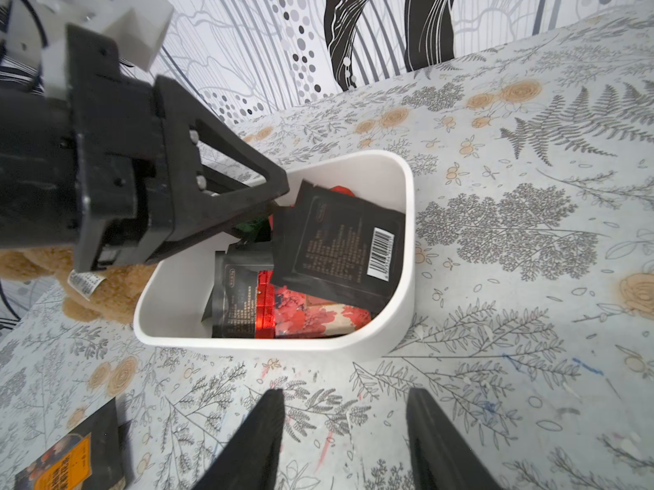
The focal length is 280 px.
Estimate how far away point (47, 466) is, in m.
0.24
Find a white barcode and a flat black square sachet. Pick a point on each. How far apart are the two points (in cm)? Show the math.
White barcode: at (382, 254), depth: about 19.5 cm
Flat black square sachet: at (330, 255), depth: about 19.3 cm
Offset in the image plane: about 3.6 cm
Depth offset = 19.5 - 19.3 = 0.2 cm
Total distance = sqrt(offset in the image plane^2 + depth offset^2) = sqrt(3.6^2 + 0.2^2) = 3.6 cm
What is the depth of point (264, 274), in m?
0.21
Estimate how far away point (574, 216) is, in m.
0.21
